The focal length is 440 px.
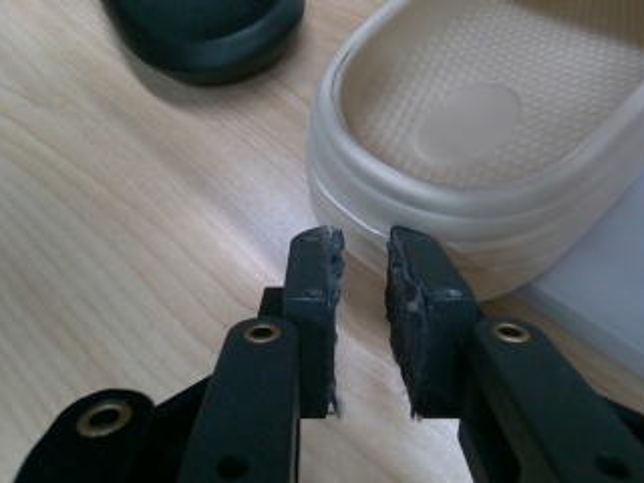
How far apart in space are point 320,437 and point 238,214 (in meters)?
0.088

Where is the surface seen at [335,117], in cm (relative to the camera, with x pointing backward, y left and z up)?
(-9.8, -0.3, 2.8)

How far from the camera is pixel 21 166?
196 mm

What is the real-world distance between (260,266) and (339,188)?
66 mm

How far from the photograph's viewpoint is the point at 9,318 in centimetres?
16.1

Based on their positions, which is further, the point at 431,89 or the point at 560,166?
the point at 431,89

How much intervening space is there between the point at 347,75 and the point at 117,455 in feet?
0.289

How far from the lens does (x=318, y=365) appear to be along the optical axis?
0.077m

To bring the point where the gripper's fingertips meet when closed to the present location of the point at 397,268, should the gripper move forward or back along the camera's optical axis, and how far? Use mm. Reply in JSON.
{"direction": "back", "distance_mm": 21}

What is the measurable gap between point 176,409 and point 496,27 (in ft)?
0.468

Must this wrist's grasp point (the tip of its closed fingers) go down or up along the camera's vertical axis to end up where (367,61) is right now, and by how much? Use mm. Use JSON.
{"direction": "up", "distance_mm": 54}

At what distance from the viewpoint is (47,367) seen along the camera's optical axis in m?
0.151

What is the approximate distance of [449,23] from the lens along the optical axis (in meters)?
0.132

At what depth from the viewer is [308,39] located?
21.9 centimetres

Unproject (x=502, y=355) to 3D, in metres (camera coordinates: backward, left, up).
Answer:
(-0.066, -0.027, -0.017)

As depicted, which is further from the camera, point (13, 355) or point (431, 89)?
point (13, 355)

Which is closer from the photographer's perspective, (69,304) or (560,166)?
(560,166)

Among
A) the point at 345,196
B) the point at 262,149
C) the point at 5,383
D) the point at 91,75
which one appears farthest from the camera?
the point at 91,75

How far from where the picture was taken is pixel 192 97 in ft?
0.677

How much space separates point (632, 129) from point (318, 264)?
6.7 centimetres

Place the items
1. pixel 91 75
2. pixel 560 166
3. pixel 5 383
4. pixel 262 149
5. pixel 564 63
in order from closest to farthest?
pixel 560 166
pixel 564 63
pixel 5 383
pixel 262 149
pixel 91 75

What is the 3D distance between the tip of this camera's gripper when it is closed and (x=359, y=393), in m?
0.047

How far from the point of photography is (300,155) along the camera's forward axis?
0.604 feet

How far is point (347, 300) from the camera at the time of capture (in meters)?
0.152

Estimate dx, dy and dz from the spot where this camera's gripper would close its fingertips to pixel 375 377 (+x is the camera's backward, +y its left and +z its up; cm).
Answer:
(-2.7, -0.8, -3.5)

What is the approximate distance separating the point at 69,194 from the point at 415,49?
152 millimetres

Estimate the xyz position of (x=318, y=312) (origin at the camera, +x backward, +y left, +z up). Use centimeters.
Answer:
(-7.6, 0.1, -1.2)
